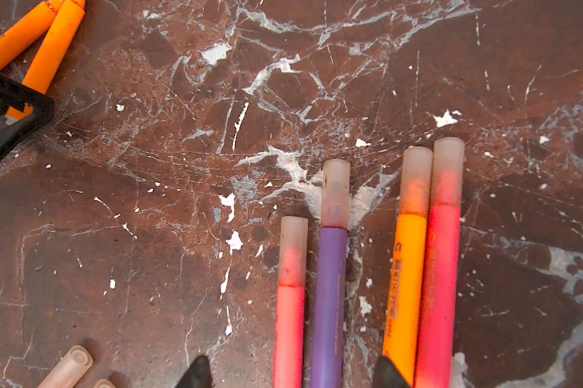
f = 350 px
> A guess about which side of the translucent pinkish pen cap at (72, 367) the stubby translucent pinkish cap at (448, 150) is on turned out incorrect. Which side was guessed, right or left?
left
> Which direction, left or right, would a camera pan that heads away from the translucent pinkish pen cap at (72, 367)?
right
